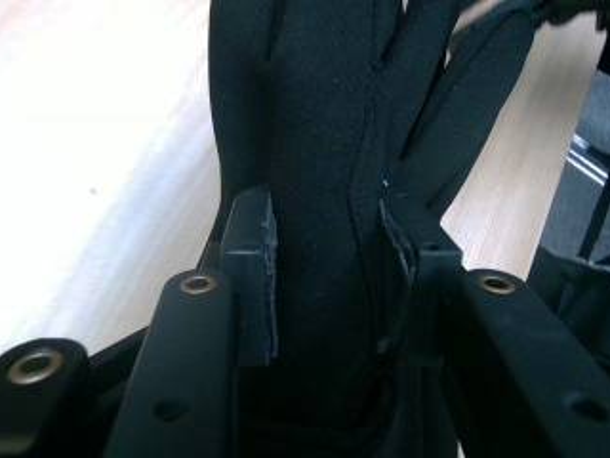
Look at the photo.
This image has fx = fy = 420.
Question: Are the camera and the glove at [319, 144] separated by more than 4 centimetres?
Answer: yes

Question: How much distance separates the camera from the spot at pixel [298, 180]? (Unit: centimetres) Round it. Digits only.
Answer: 10

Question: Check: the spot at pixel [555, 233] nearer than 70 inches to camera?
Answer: yes

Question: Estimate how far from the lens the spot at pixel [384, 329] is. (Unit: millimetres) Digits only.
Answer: 94

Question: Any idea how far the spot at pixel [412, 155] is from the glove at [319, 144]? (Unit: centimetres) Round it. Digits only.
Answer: 4

